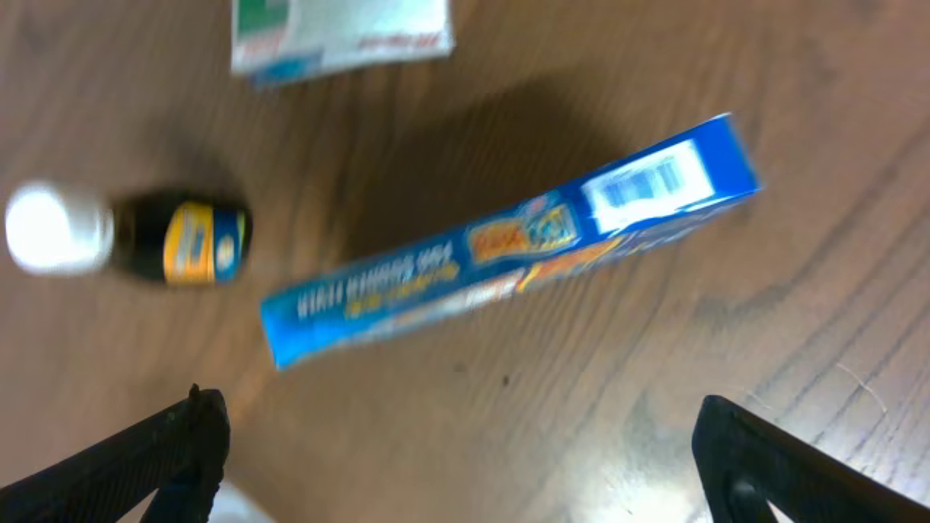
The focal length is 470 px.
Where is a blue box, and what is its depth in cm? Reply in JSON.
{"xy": [644, 201], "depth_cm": 14.2}
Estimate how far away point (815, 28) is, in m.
0.226
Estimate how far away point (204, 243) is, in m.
0.244
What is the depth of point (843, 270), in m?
0.222
